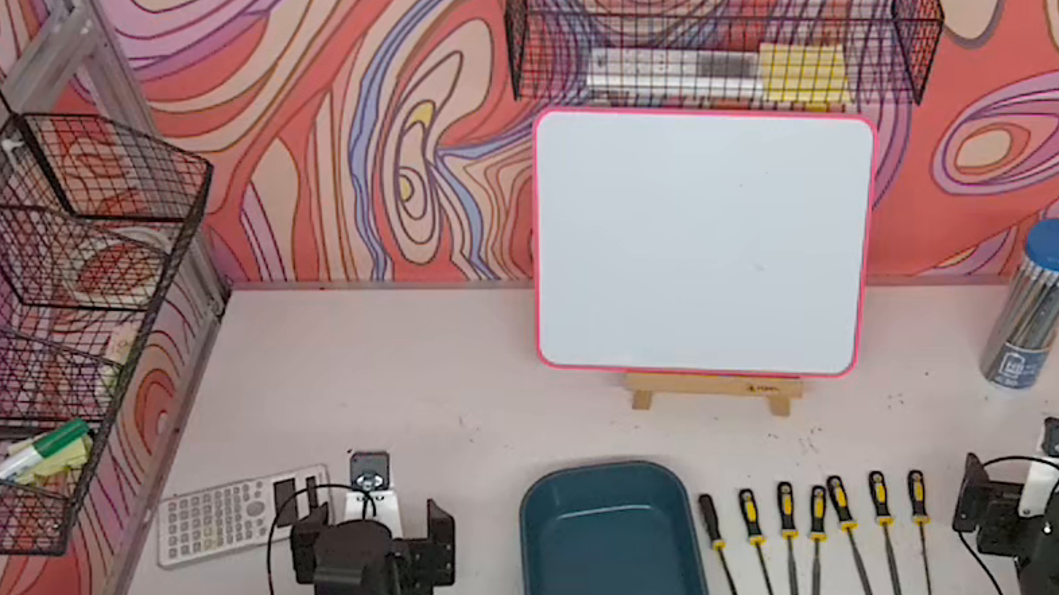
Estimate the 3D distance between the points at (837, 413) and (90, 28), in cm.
85.4
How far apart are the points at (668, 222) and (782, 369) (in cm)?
19.9
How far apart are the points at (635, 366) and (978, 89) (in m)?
0.477
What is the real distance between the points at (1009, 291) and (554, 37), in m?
0.549
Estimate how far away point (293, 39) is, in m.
1.015
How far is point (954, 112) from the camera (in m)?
1.089
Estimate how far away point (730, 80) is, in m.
0.837
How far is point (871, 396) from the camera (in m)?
1.123
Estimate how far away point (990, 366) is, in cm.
112.0
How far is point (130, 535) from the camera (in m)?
1.062
